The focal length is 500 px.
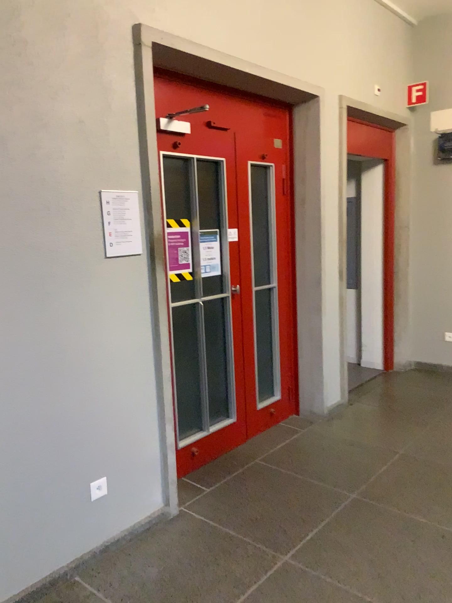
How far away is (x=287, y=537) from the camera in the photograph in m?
2.43

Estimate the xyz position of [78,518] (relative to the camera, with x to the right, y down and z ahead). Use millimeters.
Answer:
(-665, 1007, 2248)

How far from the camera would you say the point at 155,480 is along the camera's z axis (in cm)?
258

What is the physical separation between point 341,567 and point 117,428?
3.90ft

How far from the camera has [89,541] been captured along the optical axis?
2.31 meters

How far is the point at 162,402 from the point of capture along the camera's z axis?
2.56m

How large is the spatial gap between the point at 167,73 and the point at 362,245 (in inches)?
111

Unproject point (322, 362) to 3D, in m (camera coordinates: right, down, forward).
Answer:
(0.74, 0.52, 3.81)

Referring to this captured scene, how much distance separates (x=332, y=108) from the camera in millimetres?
3662

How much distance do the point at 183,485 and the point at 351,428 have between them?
1391mm

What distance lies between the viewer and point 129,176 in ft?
7.72

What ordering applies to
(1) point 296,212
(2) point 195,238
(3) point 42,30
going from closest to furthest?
(3) point 42,30 → (2) point 195,238 → (1) point 296,212

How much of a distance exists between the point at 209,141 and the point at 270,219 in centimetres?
87

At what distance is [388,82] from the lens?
437 centimetres

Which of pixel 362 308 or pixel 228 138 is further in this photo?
pixel 362 308

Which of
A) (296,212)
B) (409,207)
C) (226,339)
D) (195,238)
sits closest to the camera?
(195,238)

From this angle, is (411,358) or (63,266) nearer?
(63,266)

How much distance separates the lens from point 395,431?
3.59 metres

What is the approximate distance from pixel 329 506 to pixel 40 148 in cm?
226

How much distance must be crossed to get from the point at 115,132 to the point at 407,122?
3.40 meters

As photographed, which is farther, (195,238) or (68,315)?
(195,238)

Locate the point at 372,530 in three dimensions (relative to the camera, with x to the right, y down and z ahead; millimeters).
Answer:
(725, 1160, 2459)

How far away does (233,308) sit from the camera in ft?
10.9
